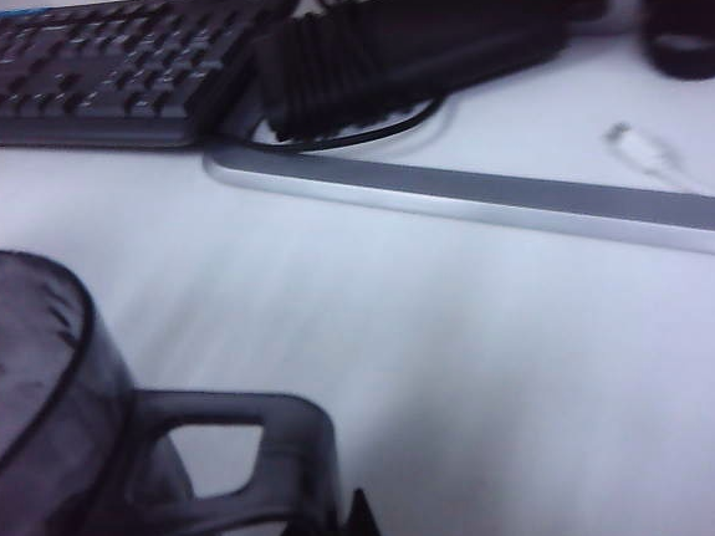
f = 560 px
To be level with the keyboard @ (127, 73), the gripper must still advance 10.4 inches.
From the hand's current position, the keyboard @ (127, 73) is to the left.
